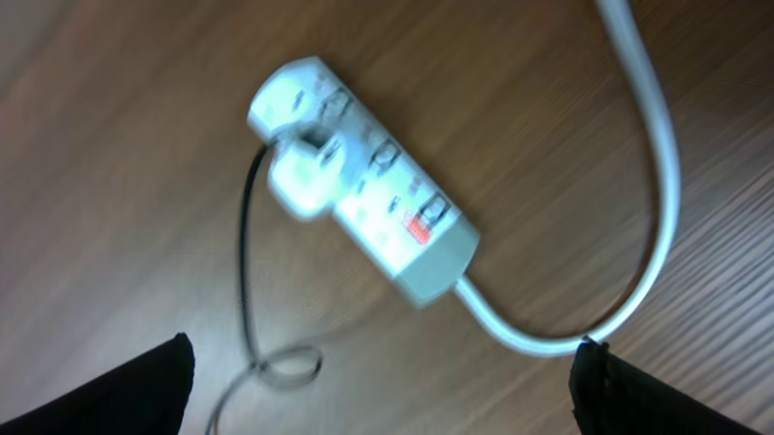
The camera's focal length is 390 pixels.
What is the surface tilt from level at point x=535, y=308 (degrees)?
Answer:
approx. 0°
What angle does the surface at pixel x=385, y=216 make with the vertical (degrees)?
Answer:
approx. 88°
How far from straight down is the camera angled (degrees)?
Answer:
approx. 9°
